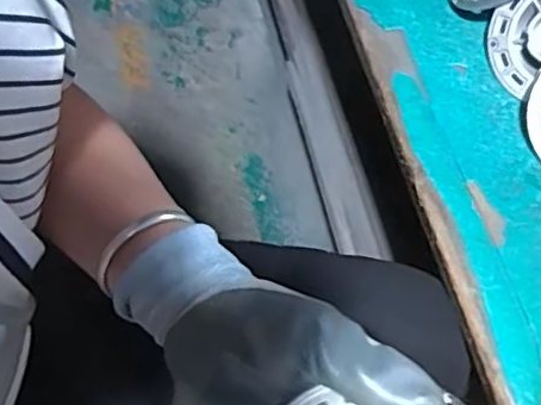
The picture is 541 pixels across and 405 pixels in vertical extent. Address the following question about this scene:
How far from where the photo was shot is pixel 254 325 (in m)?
0.299

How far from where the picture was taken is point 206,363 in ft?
1.003

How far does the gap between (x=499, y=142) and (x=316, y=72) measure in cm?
65.6

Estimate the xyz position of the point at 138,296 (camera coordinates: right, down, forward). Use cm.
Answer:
(-6.6, 4.7, 34.2)

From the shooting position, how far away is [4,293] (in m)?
0.340

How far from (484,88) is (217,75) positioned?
930 mm

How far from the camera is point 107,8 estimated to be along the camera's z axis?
1.501 meters

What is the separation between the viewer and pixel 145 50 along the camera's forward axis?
1.452 meters

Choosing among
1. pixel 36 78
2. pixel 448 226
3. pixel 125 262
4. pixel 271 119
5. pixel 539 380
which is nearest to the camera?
pixel 36 78

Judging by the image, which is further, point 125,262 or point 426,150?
point 426,150

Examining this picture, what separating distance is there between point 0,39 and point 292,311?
0.160m

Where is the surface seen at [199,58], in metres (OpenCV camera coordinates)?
(-0.152, -0.309, 1.442)

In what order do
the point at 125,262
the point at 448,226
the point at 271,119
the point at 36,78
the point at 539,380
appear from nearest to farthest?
the point at 36,78, the point at 125,262, the point at 539,380, the point at 448,226, the point at 271,119

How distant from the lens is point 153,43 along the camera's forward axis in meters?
1.454

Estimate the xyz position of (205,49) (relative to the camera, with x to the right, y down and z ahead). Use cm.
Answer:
(-14.0, -33.1, 145.0)

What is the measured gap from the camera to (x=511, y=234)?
49.5 centimetres

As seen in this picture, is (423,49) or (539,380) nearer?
(539,380)

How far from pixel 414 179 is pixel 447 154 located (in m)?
0.034

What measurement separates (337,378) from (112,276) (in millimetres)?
132

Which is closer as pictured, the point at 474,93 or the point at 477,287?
the point at 477,287

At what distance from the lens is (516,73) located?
544mm

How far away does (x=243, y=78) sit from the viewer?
4.627 ft

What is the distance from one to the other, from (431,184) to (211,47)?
3.346 ft
